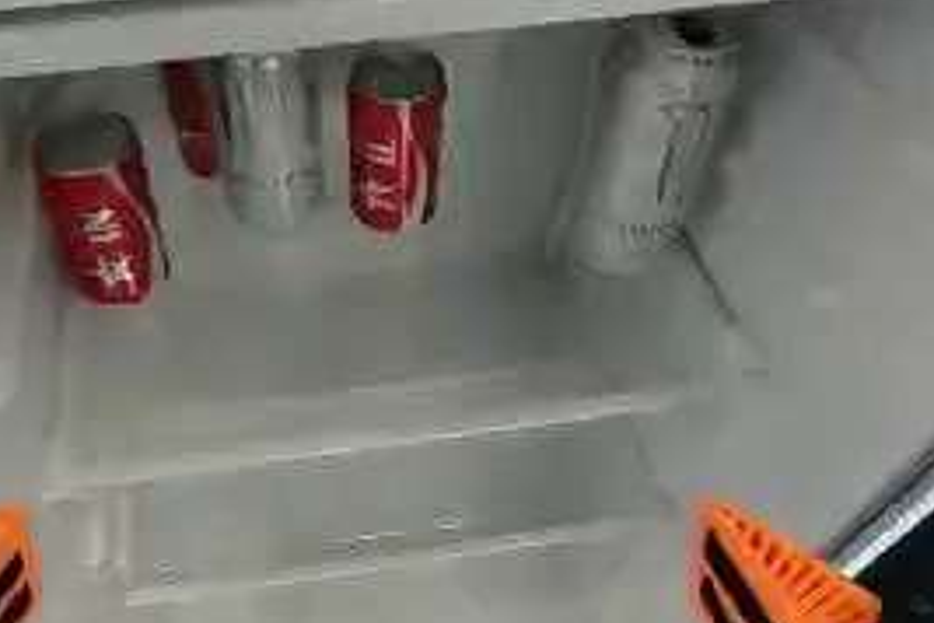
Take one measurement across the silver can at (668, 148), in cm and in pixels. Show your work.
True span ≈ 6.5 cm
Opposite edges: (591, 128), (712, 160)
Apparent span = √((712 - 591)² + (160 - 128)²) = 125 px
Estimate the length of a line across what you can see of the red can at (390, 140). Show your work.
True span ≈ 5.3 cm
Opposite edges: (351, 140), (442, 140)
Apparent span = 442 - 351 = 91 px
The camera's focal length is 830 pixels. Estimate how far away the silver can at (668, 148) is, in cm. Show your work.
Distance from the camera = focal length × true span / apparent span = 830 × 6.5 / 125 = 43.2 cm
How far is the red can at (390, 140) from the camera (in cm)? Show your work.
Distance from the camera = focal length × true span / apparent span = 830 × 5.3 / 91 = 48.3 cm
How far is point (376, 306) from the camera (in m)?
0.706
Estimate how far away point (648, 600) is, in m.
0.679
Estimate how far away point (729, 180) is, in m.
0.471
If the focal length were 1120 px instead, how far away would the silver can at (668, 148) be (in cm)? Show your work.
Distance from the camera = focal length × true span / apparent span = 1120 × 6.5 / 125 = 58.2 cm
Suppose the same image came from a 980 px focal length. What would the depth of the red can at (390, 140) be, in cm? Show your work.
Distance from the camera = focal length × true span / apparent span = 980 × 5.3 / 91 = 57.1 cm
